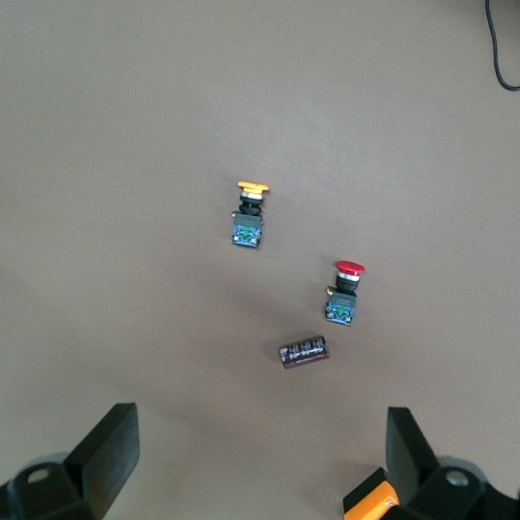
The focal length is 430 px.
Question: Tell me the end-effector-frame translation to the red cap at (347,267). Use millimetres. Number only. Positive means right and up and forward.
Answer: [81, 11, 376]

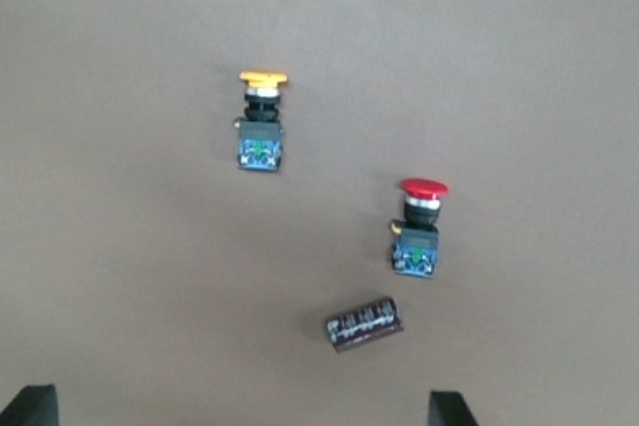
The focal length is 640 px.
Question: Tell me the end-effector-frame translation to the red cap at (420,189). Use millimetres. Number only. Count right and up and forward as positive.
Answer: [119, 8, 352]

